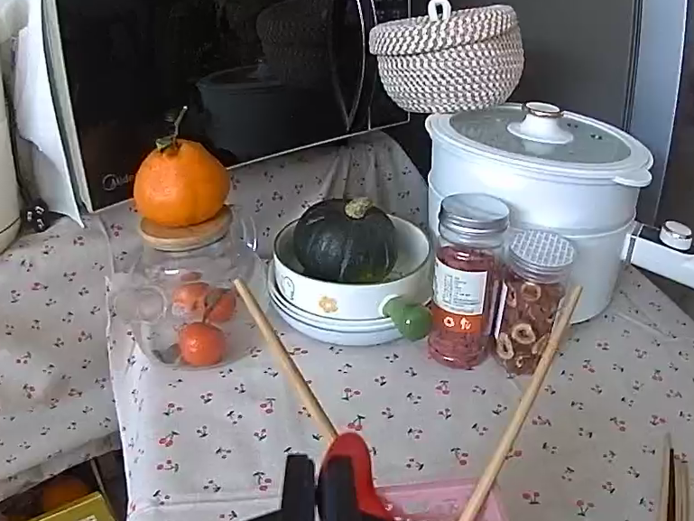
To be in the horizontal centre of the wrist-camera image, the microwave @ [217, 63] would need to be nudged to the right.
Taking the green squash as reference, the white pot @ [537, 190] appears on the right side in the photo.
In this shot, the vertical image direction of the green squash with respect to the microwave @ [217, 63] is down.
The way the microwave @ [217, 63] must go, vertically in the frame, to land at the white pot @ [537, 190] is down.
